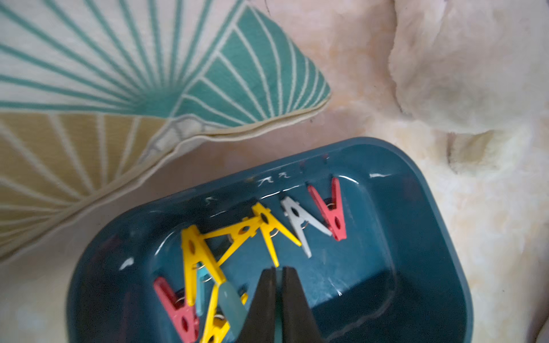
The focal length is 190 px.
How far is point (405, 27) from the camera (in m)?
0.172
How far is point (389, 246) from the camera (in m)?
0.198
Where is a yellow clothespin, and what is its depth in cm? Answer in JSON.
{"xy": [197, 253], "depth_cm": 15.8}
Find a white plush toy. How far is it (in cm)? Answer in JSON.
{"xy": [469, 56], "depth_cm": 13.9}
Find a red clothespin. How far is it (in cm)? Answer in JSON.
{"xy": [181, 313], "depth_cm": 16.0}
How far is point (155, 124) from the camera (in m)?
0.089
